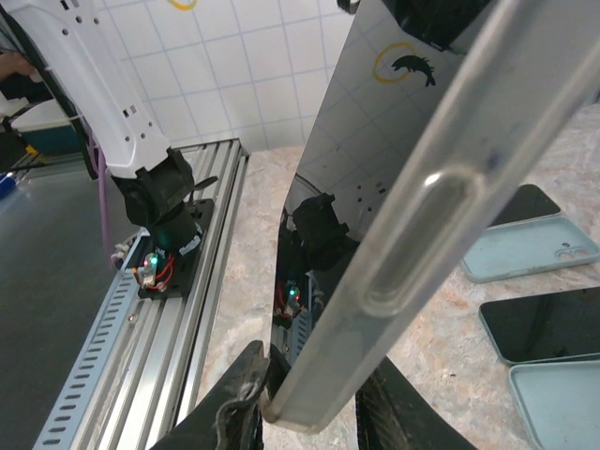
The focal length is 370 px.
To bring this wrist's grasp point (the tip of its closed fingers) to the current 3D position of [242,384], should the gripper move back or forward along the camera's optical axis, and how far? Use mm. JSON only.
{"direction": "back", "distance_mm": 25}

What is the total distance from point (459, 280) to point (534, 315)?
8.1 cm

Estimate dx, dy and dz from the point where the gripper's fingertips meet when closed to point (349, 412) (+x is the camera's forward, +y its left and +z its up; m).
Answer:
(0.235, -0.039, -0.135)

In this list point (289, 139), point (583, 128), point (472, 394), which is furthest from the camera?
point (289, 139)

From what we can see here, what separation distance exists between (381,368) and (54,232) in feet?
2.354

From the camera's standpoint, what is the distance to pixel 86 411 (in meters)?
0.373

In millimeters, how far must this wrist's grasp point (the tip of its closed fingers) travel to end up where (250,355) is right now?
20

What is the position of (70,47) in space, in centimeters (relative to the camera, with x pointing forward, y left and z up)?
(33.8, 21.7, 16.6)

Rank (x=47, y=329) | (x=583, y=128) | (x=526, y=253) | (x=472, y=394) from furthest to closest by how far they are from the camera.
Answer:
1. (x=583, y=128)
2. (x=47, y=329)
3. (x=526, y=253)
4. (x=472, y=394)

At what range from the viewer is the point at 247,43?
0.655 metres

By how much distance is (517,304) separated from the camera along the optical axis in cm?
37.6

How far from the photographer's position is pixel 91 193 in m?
0.715

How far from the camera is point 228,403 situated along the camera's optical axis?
0.063 m

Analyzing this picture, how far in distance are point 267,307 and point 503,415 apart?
0.841ft

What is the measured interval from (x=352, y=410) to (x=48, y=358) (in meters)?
0.364

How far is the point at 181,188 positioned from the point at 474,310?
1.232 ft

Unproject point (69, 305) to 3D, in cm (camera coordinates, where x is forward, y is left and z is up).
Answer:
(49.4, 31.8, -10.8)

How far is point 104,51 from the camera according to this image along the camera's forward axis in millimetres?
366

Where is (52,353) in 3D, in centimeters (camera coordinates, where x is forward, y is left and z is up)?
(43.7, 30.2, -15.5)

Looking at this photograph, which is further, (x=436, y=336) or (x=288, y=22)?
(x=288, y=22)

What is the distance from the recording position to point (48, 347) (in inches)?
17.55

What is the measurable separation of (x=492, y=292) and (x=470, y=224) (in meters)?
0.414

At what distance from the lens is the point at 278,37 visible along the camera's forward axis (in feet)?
2.127

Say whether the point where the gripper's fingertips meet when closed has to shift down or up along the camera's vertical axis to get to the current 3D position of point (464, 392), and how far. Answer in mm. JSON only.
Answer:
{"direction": "down", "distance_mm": 115}

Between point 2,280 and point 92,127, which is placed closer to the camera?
point 92,127

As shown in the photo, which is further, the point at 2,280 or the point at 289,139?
the point at 289,139

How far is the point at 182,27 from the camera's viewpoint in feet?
2.090
